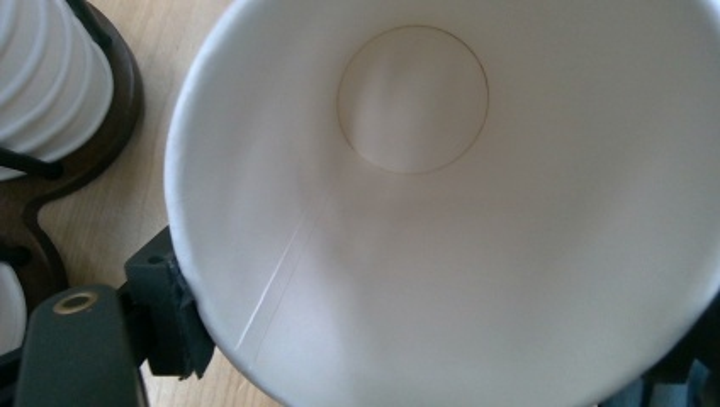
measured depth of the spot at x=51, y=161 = 0.153 m
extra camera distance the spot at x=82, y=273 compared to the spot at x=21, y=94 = 0.040 m
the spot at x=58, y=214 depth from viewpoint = 0.165 m
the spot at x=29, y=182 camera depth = 0.155 m
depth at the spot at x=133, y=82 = 0.173 m
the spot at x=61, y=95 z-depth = 0.138 m
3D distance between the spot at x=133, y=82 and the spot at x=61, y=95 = 0.039 m
